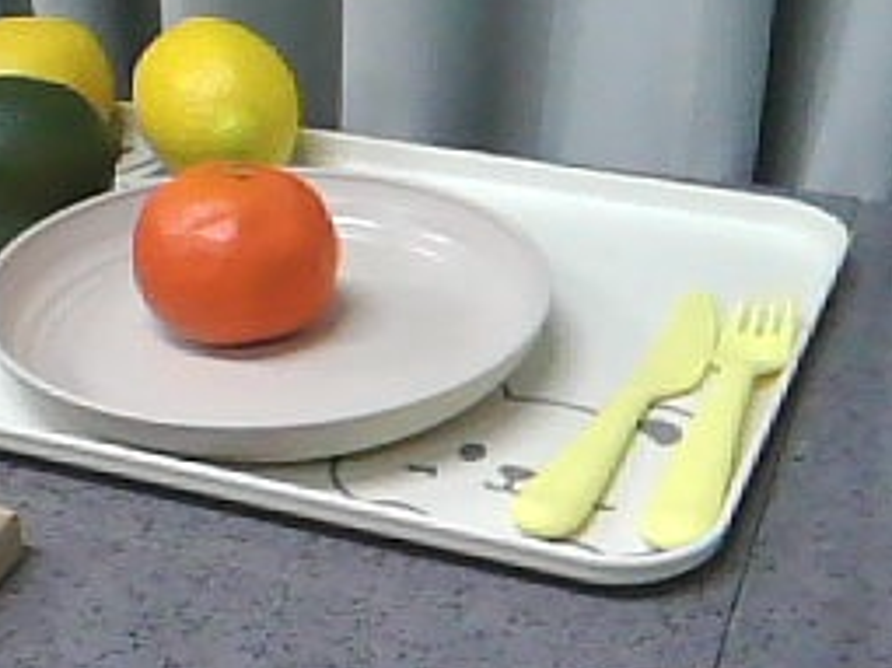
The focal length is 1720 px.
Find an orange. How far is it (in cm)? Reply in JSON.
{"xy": [232, 243], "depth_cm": 57.2}
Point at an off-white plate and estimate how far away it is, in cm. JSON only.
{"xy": [442, 288], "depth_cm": 64.8}
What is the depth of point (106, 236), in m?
0.65
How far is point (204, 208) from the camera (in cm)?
57.6
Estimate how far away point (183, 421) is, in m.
0.52
